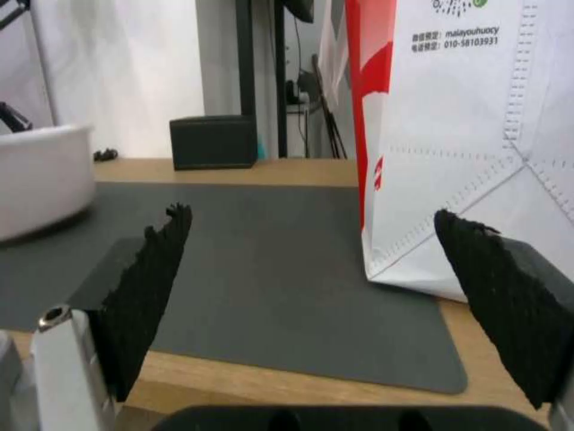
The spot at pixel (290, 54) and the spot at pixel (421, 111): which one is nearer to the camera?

the spot at pixel (421, 111)

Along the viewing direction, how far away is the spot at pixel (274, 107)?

roughly 1532 mm

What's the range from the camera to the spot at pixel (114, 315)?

roughly 78 mm

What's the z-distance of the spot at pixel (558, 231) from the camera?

roughly 205 mm

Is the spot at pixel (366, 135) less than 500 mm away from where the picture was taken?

yes

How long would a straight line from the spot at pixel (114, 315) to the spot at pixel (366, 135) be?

roughly 236 mm

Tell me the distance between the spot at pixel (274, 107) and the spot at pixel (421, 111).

roughly 1363 mm

